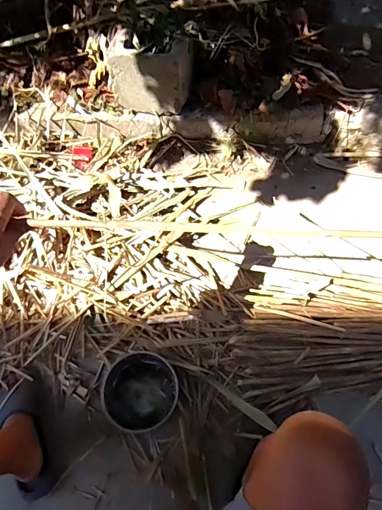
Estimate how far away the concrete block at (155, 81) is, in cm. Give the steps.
Edges: (107, 65), (192, 65)
Physical size: about 25.1 cm
Apparent size = 192 - 107 = 85 px
Focal length: about 360 px
Distance = focal length * physical size / apparent size = 360 * 25.1 / 85 = 106.3 cm
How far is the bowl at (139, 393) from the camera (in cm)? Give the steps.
Edges: (139, 352), (139, 433)
Physical size: about 17.7 cm
Apparent size = 433 - 352 = 81 px
Distance = focal length * physical size / apparent size = 360 * 17.7 / 81 = 78.7 cm
